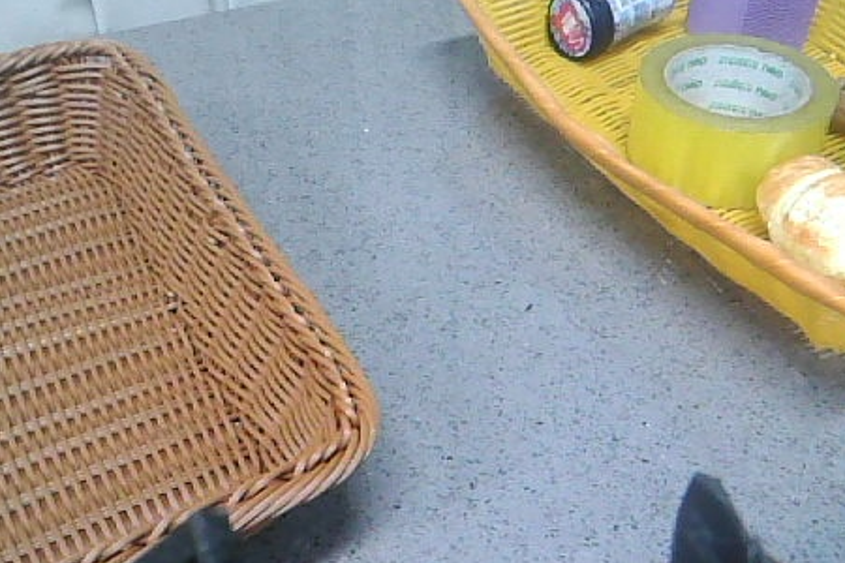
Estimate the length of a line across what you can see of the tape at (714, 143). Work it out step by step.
Real size ≈ 10.3 cm
Opposite edges: (637, 91), (820, 148)
Size in pixels = √((820 - 637)² + (148 - 91)²) = 192 px
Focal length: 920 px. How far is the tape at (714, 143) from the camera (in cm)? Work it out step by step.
Depth = focal length · real size / size in pixels = 920 · 10.3 / 192 = 49.4 cm
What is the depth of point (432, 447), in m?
0.40
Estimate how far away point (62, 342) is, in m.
0.42
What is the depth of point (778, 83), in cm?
53.4
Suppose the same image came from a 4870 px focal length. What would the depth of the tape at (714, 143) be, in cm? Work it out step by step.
Depth = focal length · real size / size in pixels = 4870 · 10.3 / 192 = 261.3 cm
